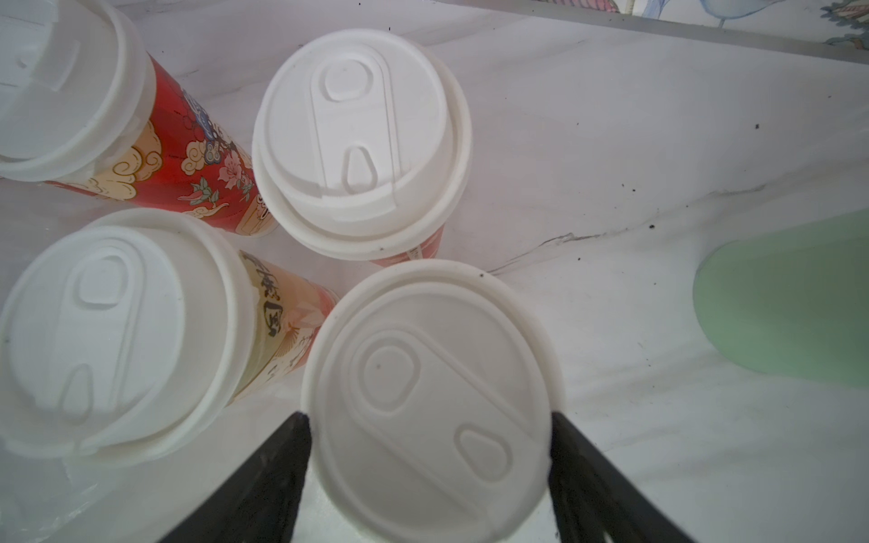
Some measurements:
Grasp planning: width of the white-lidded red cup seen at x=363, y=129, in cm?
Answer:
8.0 cm
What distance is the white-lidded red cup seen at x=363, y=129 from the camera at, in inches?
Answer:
4.2 in
